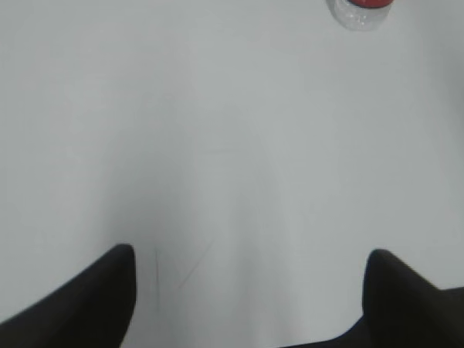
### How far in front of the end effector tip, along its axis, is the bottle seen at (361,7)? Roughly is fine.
Estimated 12 inches.

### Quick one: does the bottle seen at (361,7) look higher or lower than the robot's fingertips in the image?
The bottle seen at (361,7) is higher in the image.

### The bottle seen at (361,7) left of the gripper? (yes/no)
No

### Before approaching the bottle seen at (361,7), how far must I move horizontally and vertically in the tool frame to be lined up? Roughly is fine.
It's 4 inches right and 3 inches up in the gripper's frame.

